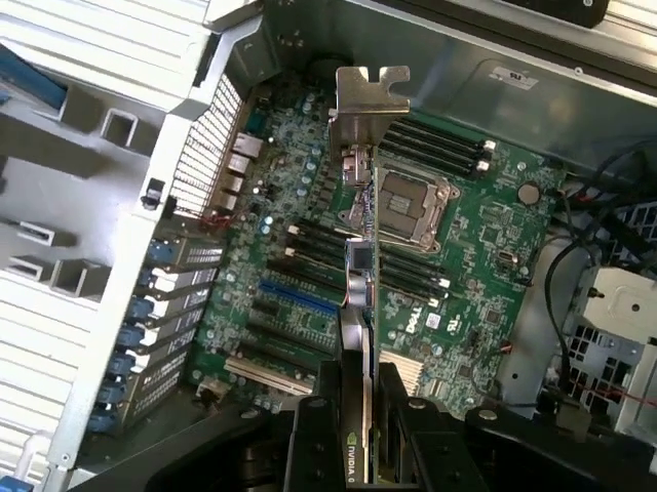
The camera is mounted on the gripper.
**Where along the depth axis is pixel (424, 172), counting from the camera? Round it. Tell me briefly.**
Somewhere near 39 centimetres.

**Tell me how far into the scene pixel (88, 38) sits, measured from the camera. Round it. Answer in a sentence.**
It's roughly 42 centimetres from the lens.

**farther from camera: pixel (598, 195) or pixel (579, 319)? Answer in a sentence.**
Pixel (598, 195) is the more distant one.

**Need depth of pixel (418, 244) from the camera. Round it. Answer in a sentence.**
It's 38 centimetres away.

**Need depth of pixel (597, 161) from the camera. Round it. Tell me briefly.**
Depth: 36 centimetres.

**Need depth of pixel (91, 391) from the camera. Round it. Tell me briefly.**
24 centimetres, roughly.

